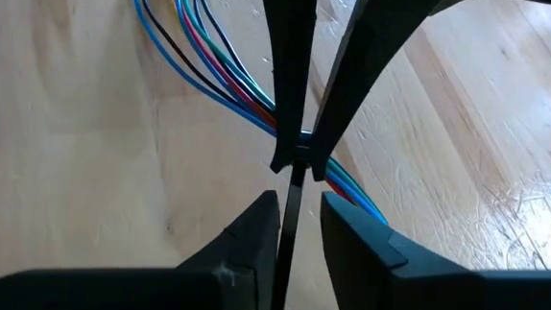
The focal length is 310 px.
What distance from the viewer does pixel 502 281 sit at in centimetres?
3.5

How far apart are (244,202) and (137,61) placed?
0.291 ft

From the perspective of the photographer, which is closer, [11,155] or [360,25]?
[360,25]

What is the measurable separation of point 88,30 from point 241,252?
0.493 ft

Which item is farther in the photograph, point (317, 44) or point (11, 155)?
point (317, 44)

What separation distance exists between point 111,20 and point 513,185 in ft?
0.860

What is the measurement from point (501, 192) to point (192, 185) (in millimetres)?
192

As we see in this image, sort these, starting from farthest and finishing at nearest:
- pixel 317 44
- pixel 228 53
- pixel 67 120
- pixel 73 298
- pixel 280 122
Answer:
pixel 317 44
pixel 228 53
pixel 67 120
pixel 280 122
pixel 73 298

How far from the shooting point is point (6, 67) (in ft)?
0.440

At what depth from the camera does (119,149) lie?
0.446ft

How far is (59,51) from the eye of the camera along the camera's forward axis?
0.474ft

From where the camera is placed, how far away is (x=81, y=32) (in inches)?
5.97

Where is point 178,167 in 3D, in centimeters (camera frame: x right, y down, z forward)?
(-4.4, 0.6, 14.1)

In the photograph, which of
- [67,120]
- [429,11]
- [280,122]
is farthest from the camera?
[67,120]

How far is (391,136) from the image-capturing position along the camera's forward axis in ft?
0.617

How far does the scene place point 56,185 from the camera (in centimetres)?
12.3

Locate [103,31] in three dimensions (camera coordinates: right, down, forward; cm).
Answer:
(-8.8, -6.3, 15.6)

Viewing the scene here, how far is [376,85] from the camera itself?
20.1 cm

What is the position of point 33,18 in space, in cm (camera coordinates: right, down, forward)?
(-11.7, -6.6, 14.7)

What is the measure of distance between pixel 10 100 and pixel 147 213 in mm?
76

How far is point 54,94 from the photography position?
13.6 centimetres

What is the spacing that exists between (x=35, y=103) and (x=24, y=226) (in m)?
0.054

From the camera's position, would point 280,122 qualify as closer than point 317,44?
Yes
